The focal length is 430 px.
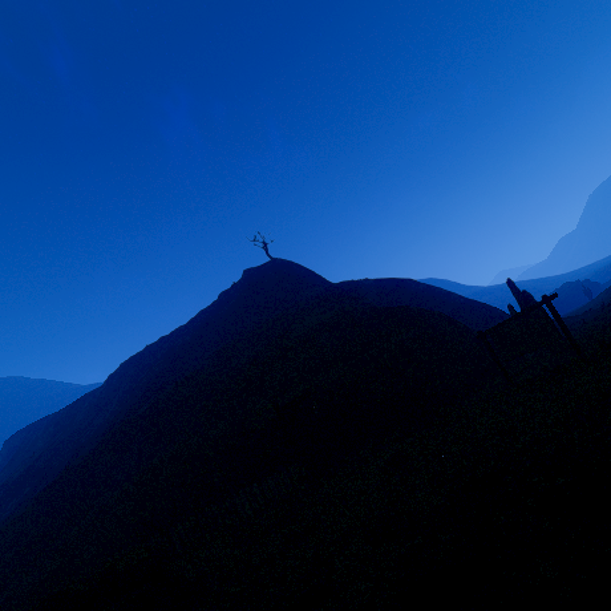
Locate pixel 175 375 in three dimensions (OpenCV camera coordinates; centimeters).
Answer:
(-1156, 634, 3797)

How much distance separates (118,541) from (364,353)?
13.1m

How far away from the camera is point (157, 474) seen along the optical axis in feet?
60.2

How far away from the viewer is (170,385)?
3435 cm

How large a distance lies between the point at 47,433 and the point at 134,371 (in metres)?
18.0

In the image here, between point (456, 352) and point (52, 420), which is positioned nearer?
point (456, 352)

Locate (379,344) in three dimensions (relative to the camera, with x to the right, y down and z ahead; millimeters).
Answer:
(3707, 2020, 21154)

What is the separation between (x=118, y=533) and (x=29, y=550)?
9.23 meters

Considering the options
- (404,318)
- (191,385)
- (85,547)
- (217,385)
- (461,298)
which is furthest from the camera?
(461,298)

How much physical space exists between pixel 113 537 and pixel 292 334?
13911mm

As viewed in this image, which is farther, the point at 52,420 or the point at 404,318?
the point at 52,420

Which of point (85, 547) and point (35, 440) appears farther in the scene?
point (35, 440)

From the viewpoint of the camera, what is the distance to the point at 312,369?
2084 cm

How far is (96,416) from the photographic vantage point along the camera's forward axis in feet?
164

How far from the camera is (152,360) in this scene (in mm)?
51393

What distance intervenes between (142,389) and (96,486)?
14.5 meters

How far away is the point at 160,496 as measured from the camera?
684 inches

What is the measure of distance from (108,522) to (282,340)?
12721 millimetres

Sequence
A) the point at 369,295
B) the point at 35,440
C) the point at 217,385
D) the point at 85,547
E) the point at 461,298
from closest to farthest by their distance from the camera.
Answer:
the point at 85,547
the point at 217,385
the point at 369,295
the point at 461,298
the point at 35,440

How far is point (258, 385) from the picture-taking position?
22.6 meters

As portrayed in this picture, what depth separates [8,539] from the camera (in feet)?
77.7

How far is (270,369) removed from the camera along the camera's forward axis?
2245 cm

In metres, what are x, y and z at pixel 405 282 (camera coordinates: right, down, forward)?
(9.91, -2.18, 41.97)
